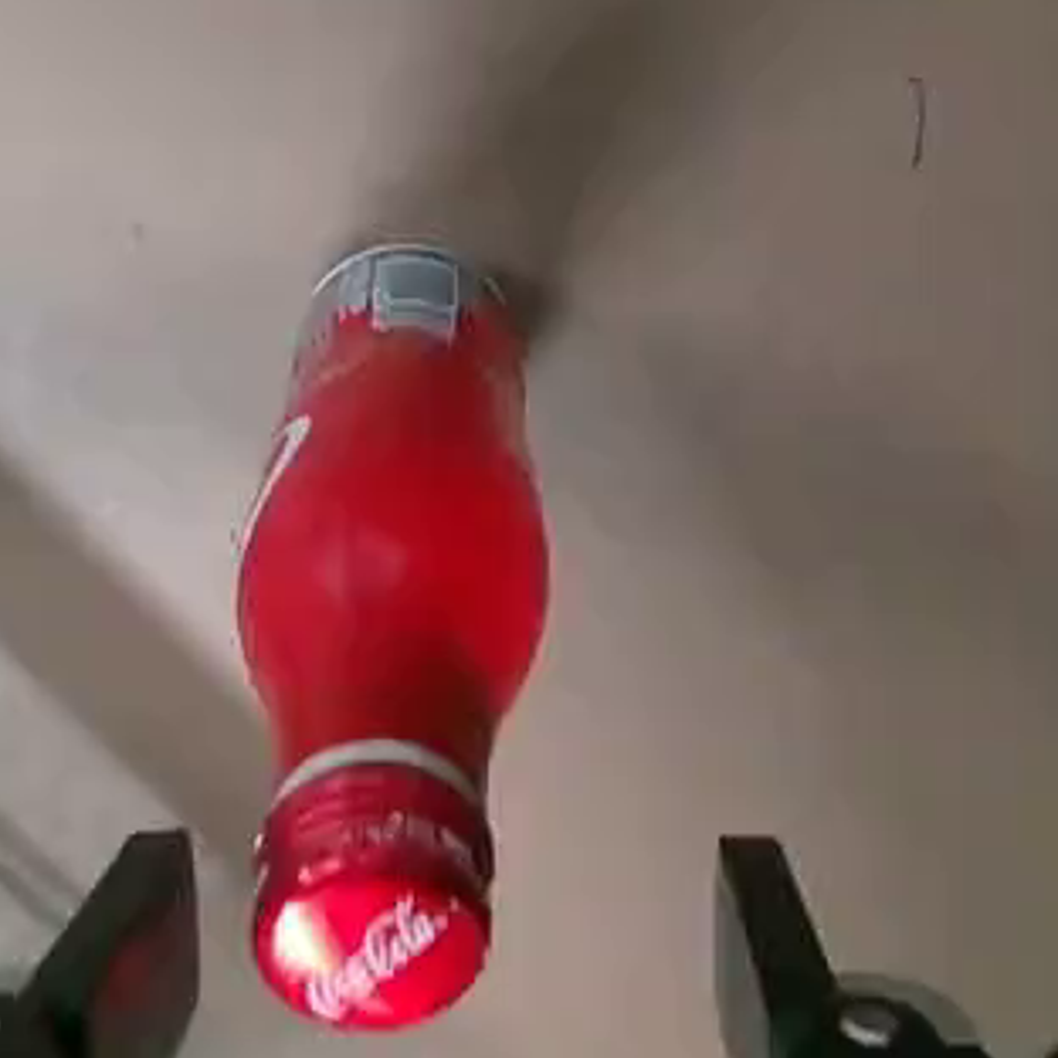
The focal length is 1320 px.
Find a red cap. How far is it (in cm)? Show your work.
Position in the image: (371, 944)
Edges: (371, 764), (371, 1029)
Apparent size = 1029 - 764 = 265 px
Physical size ≈ 3.0 cm
Distance from the camera = focal length × physical size / apparent size = 1320 × 3.0 / 265 = 14.9 cm
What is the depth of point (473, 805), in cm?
16.2
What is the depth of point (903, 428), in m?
0.34
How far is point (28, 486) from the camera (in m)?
0.33
